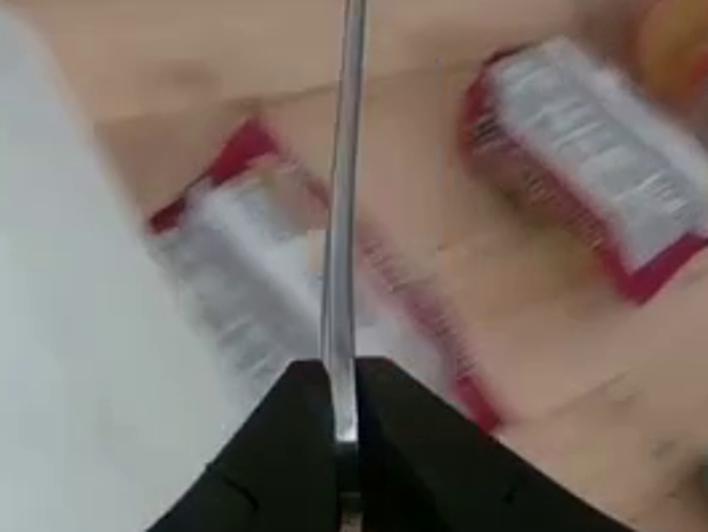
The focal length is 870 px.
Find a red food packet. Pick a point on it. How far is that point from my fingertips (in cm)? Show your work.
Where the fingertips would meet: at (350, 400), depth ≈ 11.0 cm
Red food packet: at (570, 143), depth ≈ 38.6 cm
Forward = object depth - fingertip depth = 38.6 - 11.0 = 27.6 cm
Right of the fingertips ≈ 12.4 cm
Down from the fingertips ≈ -6.7 cm
Straight-line distance = sqrt(forward^2 + right^2 + down^2) = sqrt(27.6^2 + 12.4^2 + (-6.7)^2) = 31.0 cm
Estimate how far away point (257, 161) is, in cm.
33.1
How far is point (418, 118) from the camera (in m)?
0.423
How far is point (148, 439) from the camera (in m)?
0.294
